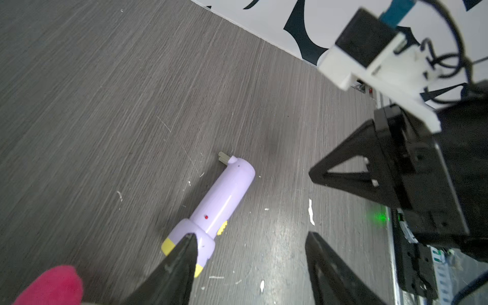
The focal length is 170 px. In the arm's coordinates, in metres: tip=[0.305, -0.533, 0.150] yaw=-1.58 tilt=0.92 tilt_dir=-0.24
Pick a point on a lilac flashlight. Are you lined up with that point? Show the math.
Lilac flashlight: at (206, 224)
Where the gripper would land if it went straight down: (217, 234)
Offset right in the picture ≈ -0.018 m
Offset up in the picture ≈ 0.010 m
Picture right, in the arm's axes = (cos(yaw), sin(yaw)) = (cos(-1.58), sin(-1.58)) = (-0.009, -1.000)
Picture up, in the arm's axes = (-sin(yaw), cos(yaw)) = (1.000, -0.009)
Move = offset right * picture right + offset up * picture up = -0.018 * (-0.009, -1.000) + 0.010 * (1.000, -0.009) = (0.010, 0.018) m
New position = tip + move = (0.305, -0.533) + (0.010, 0.018) = (0.315, -0.515) m
Length of the move = sqrt(0.010^2 + 0.018^2) = 0.021 m
Lined up (within 0.02 m)? 0.021 >= 0.02, so no
